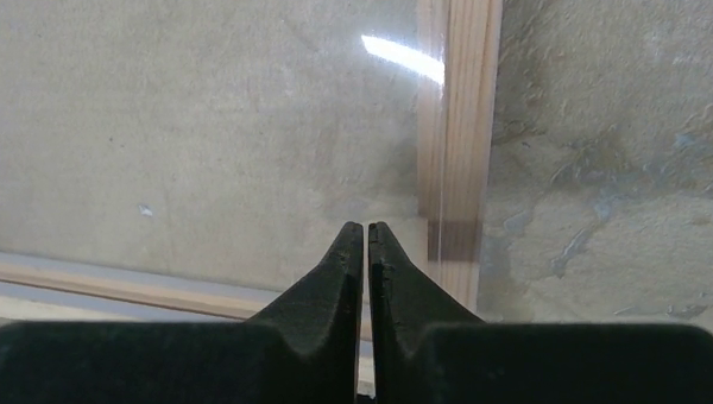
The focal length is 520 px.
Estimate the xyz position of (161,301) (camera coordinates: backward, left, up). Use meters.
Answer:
(-0.219, 0.081, -0.041)

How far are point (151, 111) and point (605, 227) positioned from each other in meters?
0.147

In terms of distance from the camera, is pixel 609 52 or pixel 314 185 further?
pixel 314 185

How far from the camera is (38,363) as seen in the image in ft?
0.108

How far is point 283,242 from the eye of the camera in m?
0.188

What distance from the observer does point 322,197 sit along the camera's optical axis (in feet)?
0.562

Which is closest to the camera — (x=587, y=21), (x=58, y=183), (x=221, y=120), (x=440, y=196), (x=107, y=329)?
(x=107, y=329)

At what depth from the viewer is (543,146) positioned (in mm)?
141

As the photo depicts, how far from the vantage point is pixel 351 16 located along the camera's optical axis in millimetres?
133

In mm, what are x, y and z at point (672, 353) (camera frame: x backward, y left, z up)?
(-32, -20, -10)

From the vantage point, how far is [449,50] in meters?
0.120

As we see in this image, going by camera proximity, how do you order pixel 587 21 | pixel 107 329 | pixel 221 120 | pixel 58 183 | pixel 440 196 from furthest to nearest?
1. pixel 58 183
2. pixel 221 120
3. pixel 440 196
4. pixel 587 21
5. pixel 107 329

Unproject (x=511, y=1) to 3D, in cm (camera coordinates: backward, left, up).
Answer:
(-12.1, -3.7, 4.8)

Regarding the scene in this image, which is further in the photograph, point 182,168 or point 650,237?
point 182,168

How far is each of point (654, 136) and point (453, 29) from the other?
0.062 metres

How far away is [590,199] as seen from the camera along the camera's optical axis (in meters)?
0.147

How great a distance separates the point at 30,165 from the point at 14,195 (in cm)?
2.2

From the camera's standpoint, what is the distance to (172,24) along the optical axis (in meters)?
0.148

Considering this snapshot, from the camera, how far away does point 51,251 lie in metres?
0.227

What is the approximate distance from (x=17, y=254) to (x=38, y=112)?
3.43 inches

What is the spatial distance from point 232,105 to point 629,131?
0.114 meters

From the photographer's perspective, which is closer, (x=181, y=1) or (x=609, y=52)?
(x=609, y=52)

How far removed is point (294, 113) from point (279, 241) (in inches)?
2.10
